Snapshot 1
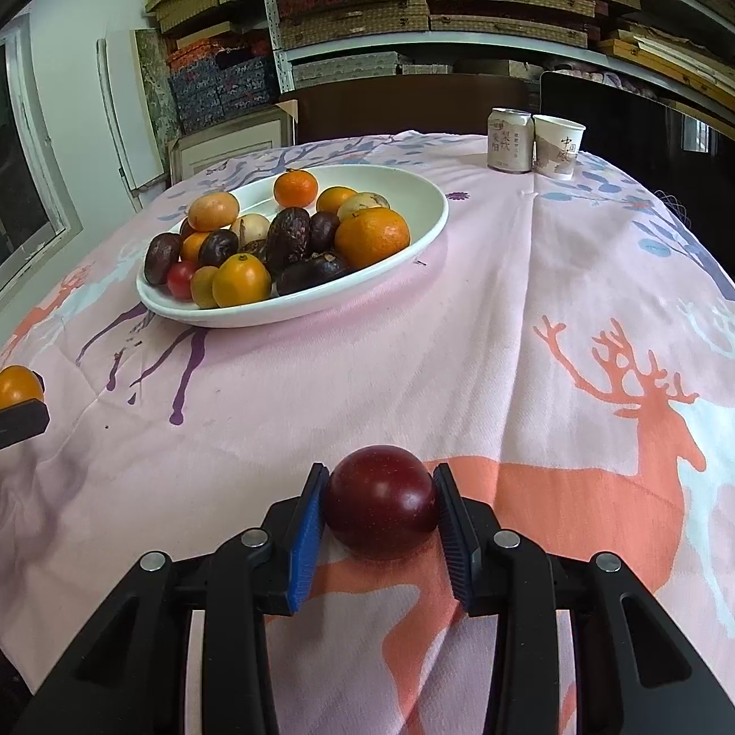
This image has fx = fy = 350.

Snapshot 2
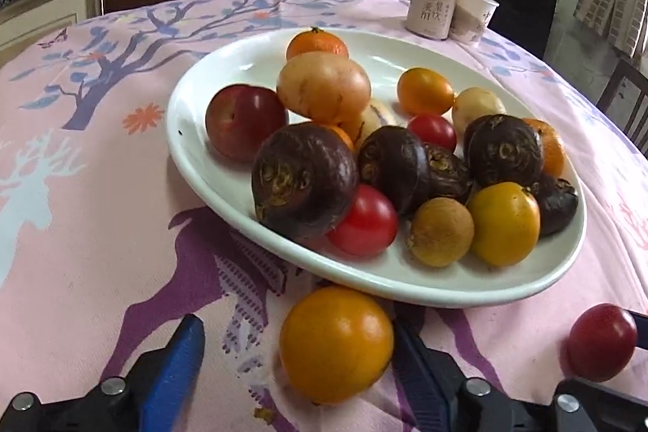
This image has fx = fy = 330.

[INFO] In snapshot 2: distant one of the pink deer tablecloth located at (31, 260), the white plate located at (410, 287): The pink deer tablecloth
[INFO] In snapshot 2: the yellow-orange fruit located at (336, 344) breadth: 3.6 centimetres
